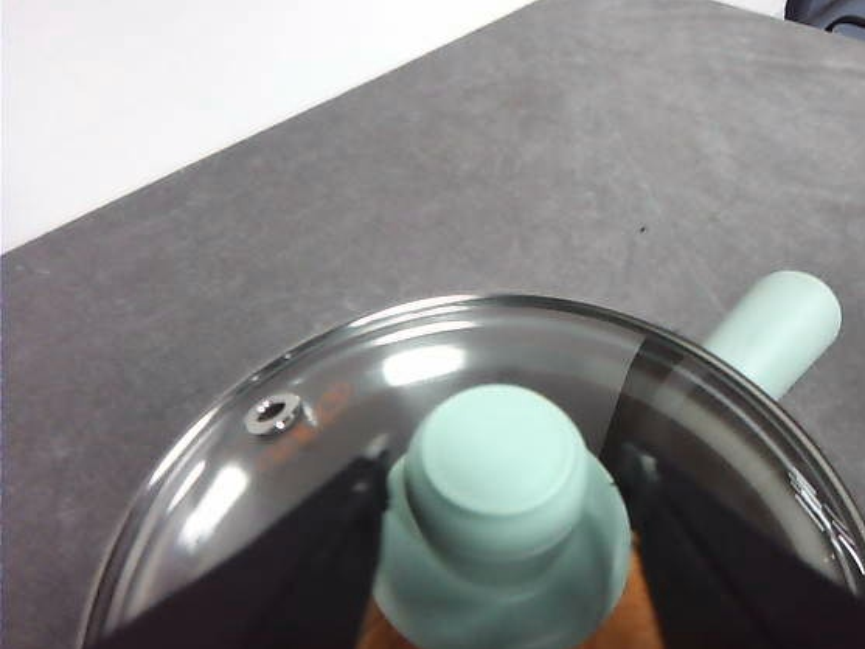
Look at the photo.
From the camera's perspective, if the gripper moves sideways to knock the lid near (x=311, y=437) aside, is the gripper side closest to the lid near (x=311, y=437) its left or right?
left
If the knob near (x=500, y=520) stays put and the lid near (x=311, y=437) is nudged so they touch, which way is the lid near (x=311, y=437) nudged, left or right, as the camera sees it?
right
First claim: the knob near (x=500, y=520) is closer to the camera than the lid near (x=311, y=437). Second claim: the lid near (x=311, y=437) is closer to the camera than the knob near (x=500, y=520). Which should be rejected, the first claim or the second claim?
the second claim
